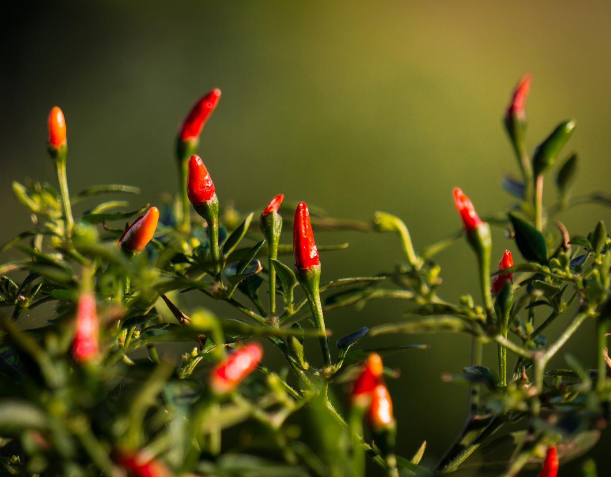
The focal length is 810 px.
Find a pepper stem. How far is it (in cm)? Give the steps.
Position in the image: (316, 307)
Opposite edges: (307, 268), (329, 372)
Size in the image = sqrt((329 - 307)^2 + (372 - 268)^2) = 106 px
Real size: about 4.1 cm
Distance from the camera = focal length * real size / size in the image = 810 * 4.1 / 106 = 31.3 cm
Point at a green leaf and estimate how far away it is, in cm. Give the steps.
Position in the image: (421, 326)
Opposite edges: (369, 331), (465, 325)
Size in the image = sqrt((465 - 369)^2 + (331 - 325)^2) = 96 px
Real size: about 2.9 cm
Distance from the camera = focal length * real size / size in the image = 810 * 2.9 / 96 = 24.5 cm
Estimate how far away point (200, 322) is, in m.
0.220
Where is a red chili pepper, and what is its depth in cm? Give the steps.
Position in the image: (86, 329)
Opposite edges: (85, 361), (87, 291)
Size in the image = sqrt((87 - 85)^2 + (361 - 291)^2) = 70 px
Real size: about 1.8 cm
Distance from the camera = focal length * real size / size in the image = 810 * 1.8 / 70 = 20.8 cm
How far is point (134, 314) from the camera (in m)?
0.273
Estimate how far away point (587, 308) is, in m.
0.276
